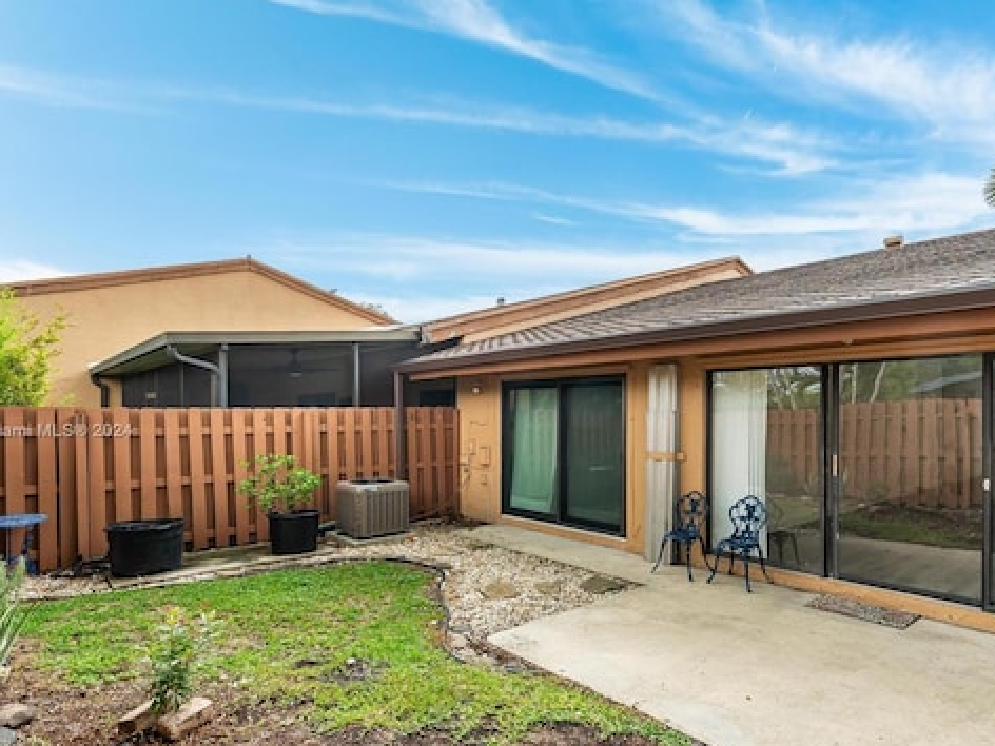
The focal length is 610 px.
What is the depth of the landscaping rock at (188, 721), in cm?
299.2
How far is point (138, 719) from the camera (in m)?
2.955
